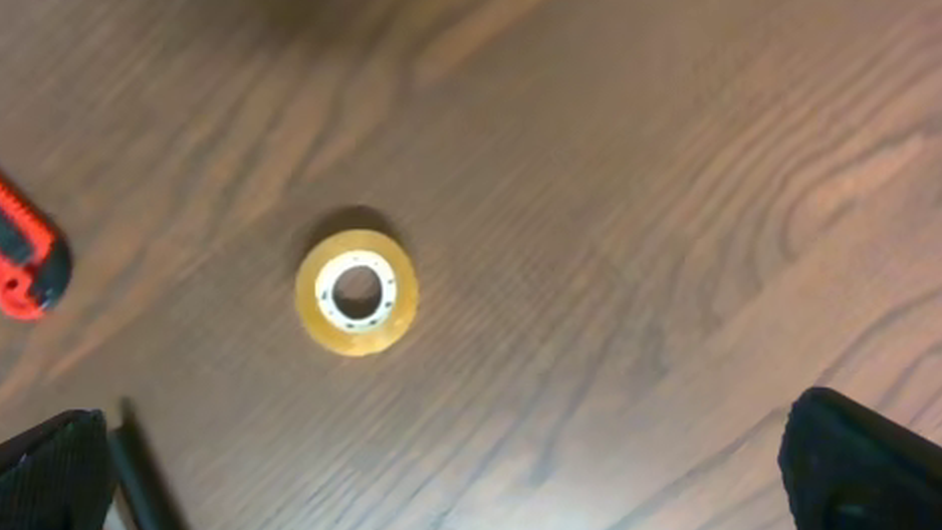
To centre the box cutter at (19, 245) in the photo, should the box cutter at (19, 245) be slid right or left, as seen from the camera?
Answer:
right
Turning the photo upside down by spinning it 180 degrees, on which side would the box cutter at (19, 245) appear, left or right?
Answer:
right
